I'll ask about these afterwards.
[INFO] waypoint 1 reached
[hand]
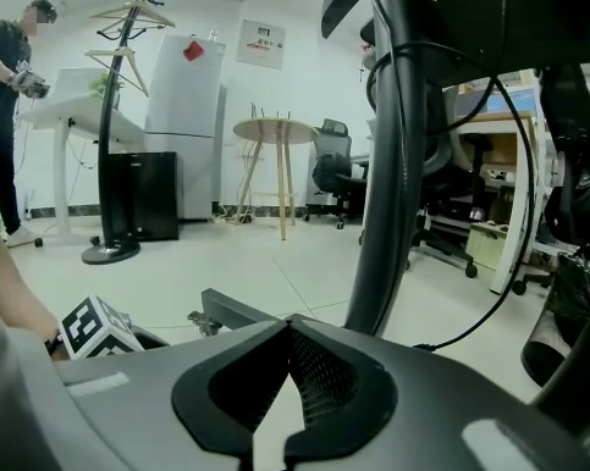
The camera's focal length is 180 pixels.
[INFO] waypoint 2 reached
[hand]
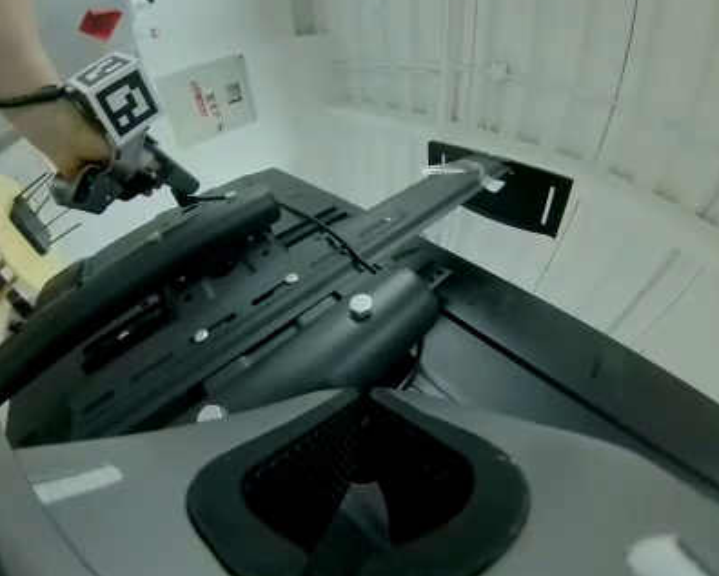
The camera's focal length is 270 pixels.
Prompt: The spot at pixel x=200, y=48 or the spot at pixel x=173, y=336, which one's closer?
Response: spot at pixel x=173, y=336

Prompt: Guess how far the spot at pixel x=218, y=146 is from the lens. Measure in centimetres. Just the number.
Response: 160.6

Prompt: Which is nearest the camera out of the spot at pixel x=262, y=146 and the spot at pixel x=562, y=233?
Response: spot at pixel x=562, y=233

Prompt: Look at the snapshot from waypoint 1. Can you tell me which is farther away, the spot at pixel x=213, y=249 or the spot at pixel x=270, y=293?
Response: spot at pixel x=213, y=249

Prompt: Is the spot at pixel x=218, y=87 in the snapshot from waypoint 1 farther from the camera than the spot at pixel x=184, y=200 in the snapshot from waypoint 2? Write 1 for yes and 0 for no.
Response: 1

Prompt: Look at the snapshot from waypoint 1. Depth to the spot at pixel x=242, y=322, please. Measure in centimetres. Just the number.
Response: 28.4

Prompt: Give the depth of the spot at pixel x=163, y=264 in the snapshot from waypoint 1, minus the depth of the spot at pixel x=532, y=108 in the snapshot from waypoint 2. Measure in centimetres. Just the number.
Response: -39.9

